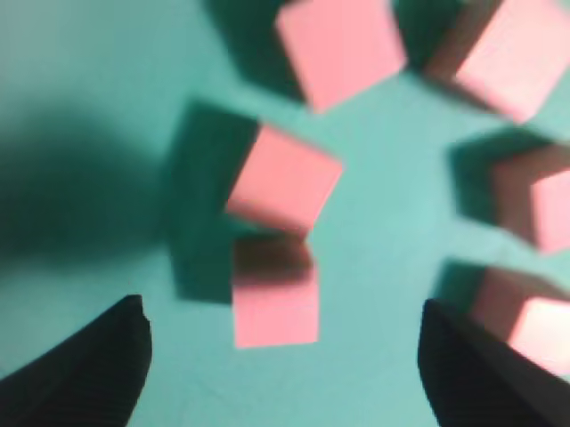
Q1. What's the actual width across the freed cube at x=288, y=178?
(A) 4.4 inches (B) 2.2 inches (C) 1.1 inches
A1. (C)

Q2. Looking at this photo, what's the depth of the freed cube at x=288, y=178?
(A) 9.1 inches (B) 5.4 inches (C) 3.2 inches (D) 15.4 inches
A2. (B)

